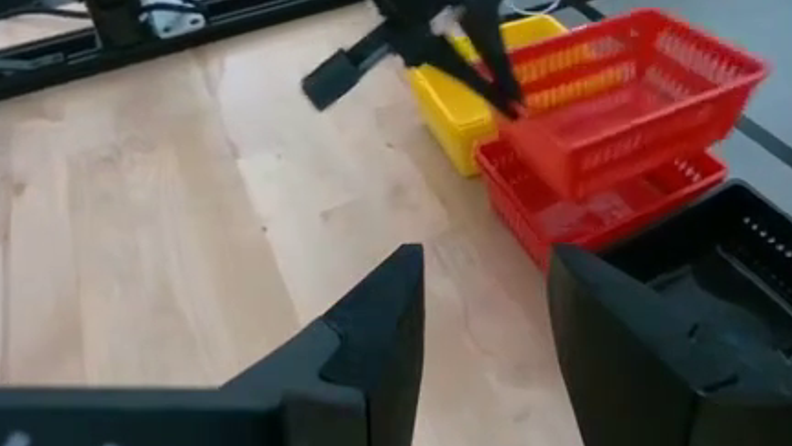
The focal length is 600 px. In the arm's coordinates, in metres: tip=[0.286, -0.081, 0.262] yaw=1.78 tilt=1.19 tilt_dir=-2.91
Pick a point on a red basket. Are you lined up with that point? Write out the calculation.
Red basket: at (638, 87)
Going straight down, the gripper lands: below the picture
Gap right in the picture ≈ 0.147 m
Gap up in the picture ≈ 0.329 m
Picture right, in the arm's axes = (cos(yaw), sin(yaw)) = (cos(1.78), sin(1.78)) = (-0.208, 0.978)
Picture up, in the arm's axes = (-sin(yaw), cos(yaw)) = (-0.978, -0.208)
Move = gap right · picture right + gap up · picture up = 0.147 · (-0.208, 0.978) + 0.329 · (-0.978, -0.208) = (-0.352, 0.075) m
New position = tip + move = (0.286, -0.081) + (-0.352, 0.075) = (-0.066, -0.006) m
Distance to move = √((-0.352)² + 0.075²) = 0.360 m
Lined up (within 0.02 m)? 0.360 ≥ 0.02, so no
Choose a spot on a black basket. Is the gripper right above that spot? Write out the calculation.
Black basket: at (728, 259)
Going straight down, the gripper lands: below the picture
Gap right in the picture ≈ 0.190 m
Gap up in the picture ≈ 0.200 m
Picture right, in the arm's axes = (cos(yaw), sin(yaw)) = (cos(1.78), sin(1.78)) = (-0.208, 0.978)
Picture up, in the arm's axes = (-sin(yaw), cos(yaw)) = (-0.978, -0.208)
Move = gap right · picture right + gap up · picture up = 0.190 · (-0.208, 0.978) + 0.200 · (-0.978, -0.208) = (-0.235, 0.144) m
New position = tip + move = (0.286, -0.081) + (-0.235, 0.144) = (0.051, 0.063) m
Distance to move = √((-0.235)² + 0.144²) = 0.276 m
Lined up (within 0.02 m)? 0.276 ≥ 0.02, so no
